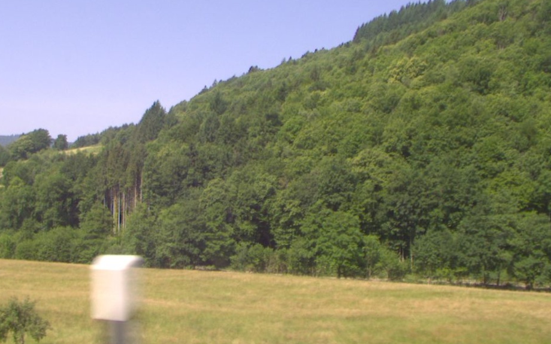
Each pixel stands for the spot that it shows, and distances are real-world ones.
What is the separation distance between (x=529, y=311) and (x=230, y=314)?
37.9 metres

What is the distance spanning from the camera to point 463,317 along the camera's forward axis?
67342 mm

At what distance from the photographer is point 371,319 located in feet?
214

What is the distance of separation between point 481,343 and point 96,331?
36403 mm

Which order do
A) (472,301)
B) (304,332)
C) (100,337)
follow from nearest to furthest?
(100,337) < (304,332) < (472,301)

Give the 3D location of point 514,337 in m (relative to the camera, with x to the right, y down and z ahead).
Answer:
(22.12, 15.19, 58.71)

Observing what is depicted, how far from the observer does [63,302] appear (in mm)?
66769

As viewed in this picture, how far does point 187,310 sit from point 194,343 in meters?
11.6

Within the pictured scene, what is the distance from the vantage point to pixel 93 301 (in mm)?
67281

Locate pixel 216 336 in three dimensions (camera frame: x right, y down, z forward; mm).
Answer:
(-5610, 15112, 54987)

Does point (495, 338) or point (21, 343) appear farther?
point (495, 338)

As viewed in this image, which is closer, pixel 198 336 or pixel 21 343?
pixel 21 343

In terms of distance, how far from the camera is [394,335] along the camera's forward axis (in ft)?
191

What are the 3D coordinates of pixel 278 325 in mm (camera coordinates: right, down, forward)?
(248, 14926, 59447)

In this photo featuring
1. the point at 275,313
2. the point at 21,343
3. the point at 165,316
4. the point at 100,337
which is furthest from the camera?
the point at 275,313

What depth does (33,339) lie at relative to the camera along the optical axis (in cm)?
5198

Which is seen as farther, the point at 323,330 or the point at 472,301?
the point at 472,301

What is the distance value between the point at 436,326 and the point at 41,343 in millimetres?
39058

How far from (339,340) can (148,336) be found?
18144mm

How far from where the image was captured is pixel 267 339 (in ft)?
181

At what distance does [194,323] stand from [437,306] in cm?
3411

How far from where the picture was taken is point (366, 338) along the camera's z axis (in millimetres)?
56244

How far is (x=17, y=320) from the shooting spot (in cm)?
4554
